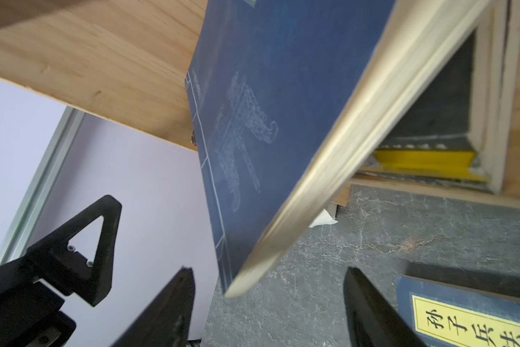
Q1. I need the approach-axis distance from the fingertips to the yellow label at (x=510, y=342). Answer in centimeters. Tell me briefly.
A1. 4.1 cm from the fingertips.

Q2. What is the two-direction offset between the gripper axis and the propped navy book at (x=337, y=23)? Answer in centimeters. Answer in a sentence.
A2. It's 1.9 cm to the right and 8.6 cm up in the gripper's frame.

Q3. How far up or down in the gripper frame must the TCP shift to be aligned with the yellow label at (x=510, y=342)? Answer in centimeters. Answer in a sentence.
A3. The up/down move of the end effector in its own frame that lines it up with the yellow label at (x=510, y=342) is 13.4 cm down.

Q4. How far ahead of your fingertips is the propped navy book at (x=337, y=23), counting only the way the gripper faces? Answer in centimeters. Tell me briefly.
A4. Roughly 0.6 cm ahead of the tips.

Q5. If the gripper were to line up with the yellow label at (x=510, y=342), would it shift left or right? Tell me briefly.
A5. Right, judging by the image.

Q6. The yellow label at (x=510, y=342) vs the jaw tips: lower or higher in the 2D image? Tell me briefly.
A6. The yellow label at (x=510, y=342) is lower in the 2D image.

